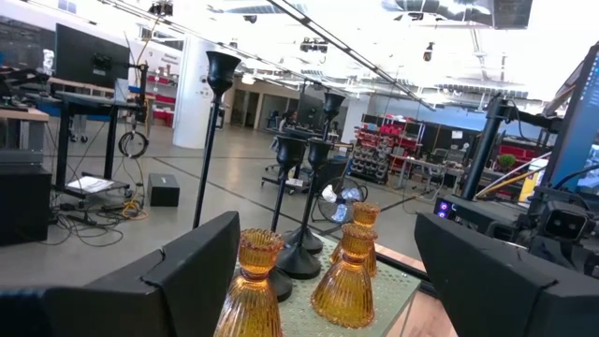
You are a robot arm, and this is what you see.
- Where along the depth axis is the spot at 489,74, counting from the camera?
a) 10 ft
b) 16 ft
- b
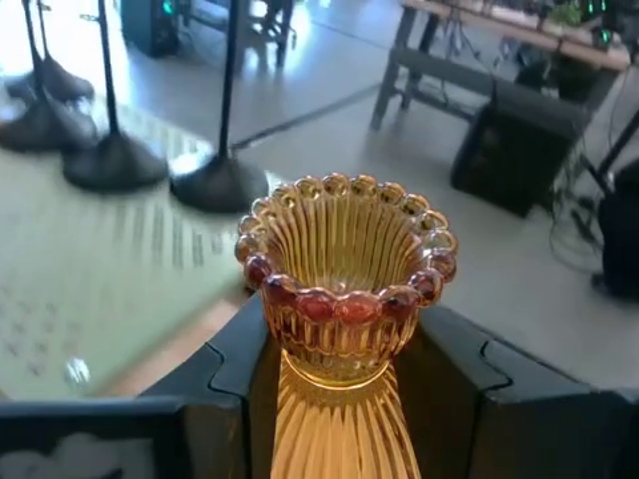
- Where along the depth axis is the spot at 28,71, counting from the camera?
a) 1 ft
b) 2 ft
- a
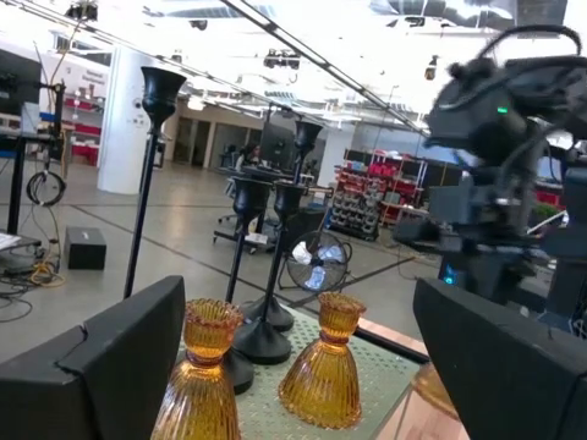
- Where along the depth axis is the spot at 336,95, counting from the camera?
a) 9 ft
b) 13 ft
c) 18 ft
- c
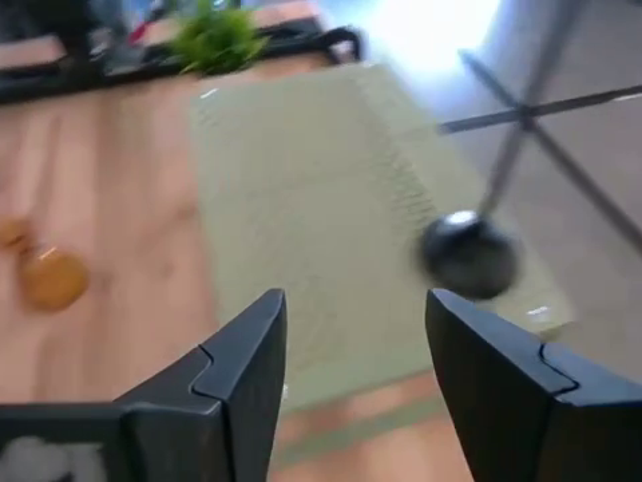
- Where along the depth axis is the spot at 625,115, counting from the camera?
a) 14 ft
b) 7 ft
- b
